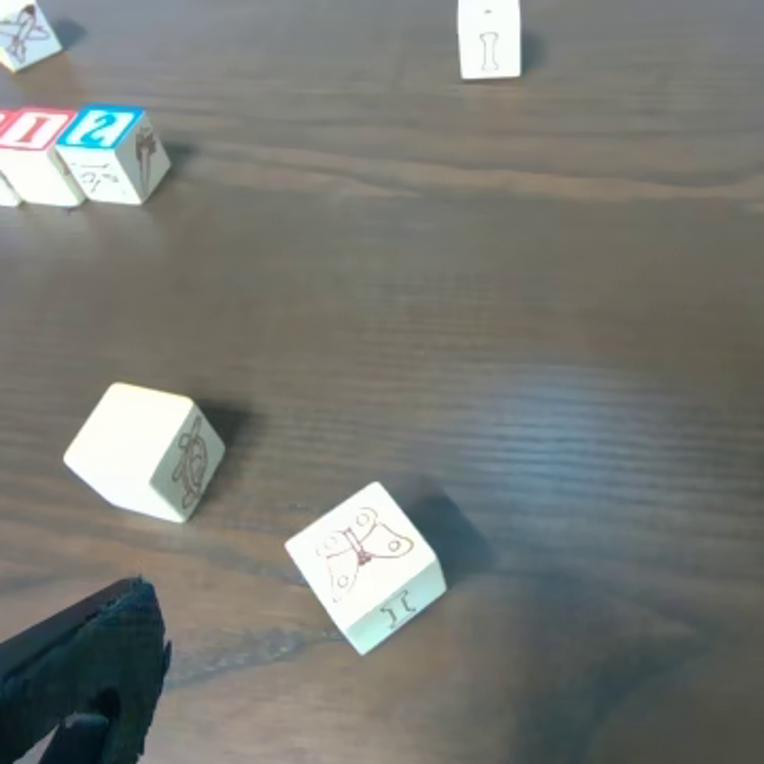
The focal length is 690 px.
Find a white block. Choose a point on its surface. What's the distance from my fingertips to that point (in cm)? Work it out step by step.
Where the fingertips would meet: at (484, 632), depth ≈ 9.5 cm
White block: at (361, 554), depth ≈ 18.0 cm
Ahead = object depth − fingertip depth = 18.0 − 9.5 = 8.5 cm
Right of the fingertips ≈ -3.2 cm
Down from the fingertips ≈ 1.1 cm
Straight-line distance = √(ahead² + right² + down²) = √(8.5² + (-3.2)² + 1.1²) = 9.1 cm
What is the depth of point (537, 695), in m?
0.185
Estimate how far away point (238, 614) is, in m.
0.202
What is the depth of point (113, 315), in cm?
27.1
